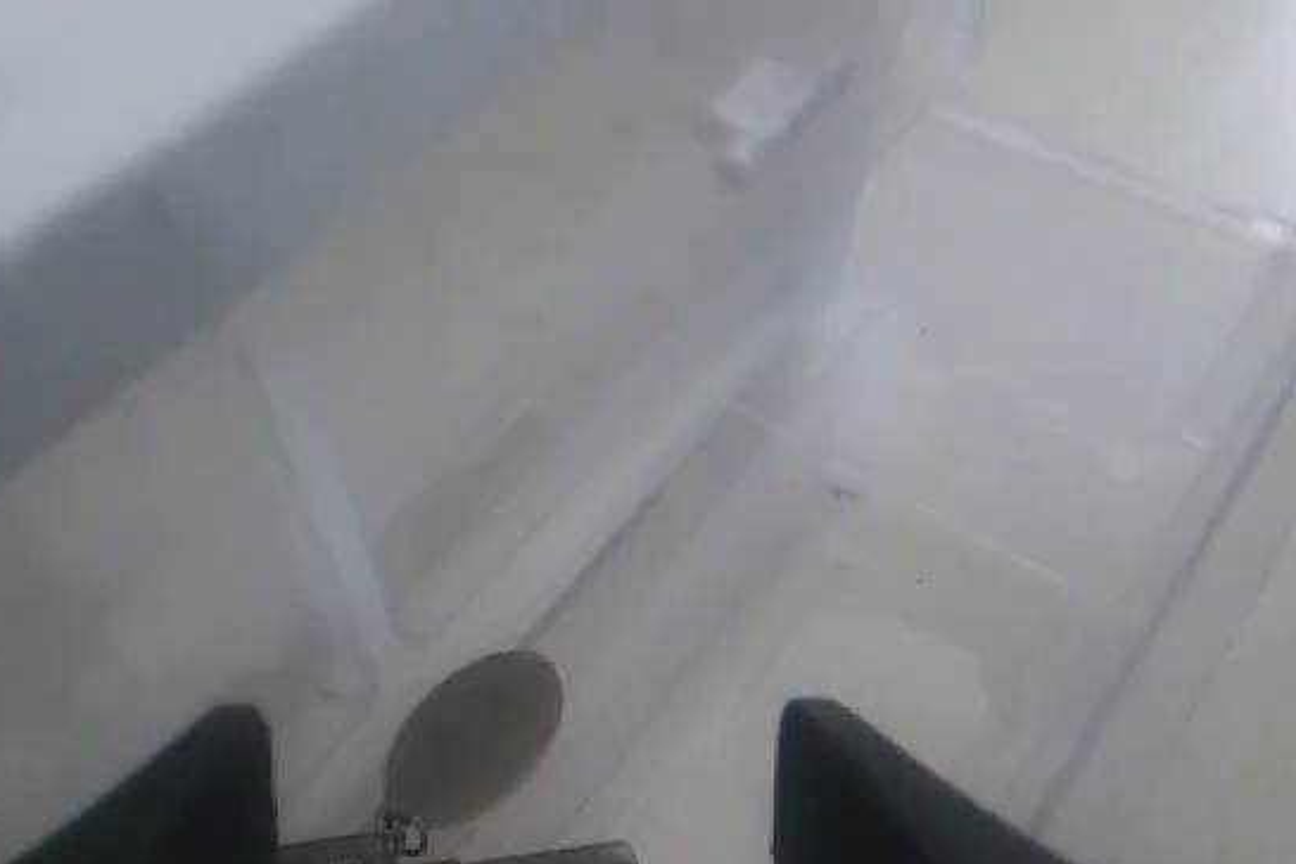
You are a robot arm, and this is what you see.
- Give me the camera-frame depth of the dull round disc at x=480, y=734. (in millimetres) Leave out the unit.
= 312
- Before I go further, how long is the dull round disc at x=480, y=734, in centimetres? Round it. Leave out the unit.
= 6
